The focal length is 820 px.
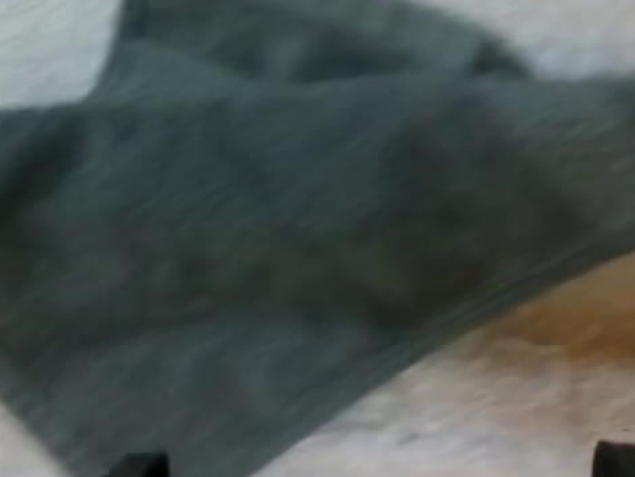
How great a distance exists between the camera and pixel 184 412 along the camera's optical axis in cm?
28.7

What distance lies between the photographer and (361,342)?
0.911 ft

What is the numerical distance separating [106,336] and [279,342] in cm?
6.4

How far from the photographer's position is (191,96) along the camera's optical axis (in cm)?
31.1

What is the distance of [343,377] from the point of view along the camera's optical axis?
278mm

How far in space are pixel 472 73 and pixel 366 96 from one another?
3.7cm

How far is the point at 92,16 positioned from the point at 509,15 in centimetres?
15.7

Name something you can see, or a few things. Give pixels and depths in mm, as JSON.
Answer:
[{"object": "towel", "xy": [299, 251], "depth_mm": 285}]

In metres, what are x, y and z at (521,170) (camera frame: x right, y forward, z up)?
(0.067, 0.267, 0.022)

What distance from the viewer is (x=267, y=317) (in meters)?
0.287

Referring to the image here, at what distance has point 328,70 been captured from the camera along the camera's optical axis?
0.297m

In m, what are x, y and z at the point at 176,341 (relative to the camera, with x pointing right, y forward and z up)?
(-0.050, 0.292, -0.037)

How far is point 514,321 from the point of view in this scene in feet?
0.893

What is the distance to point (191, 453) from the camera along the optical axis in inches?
11.27

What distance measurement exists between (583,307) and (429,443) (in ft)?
0.226
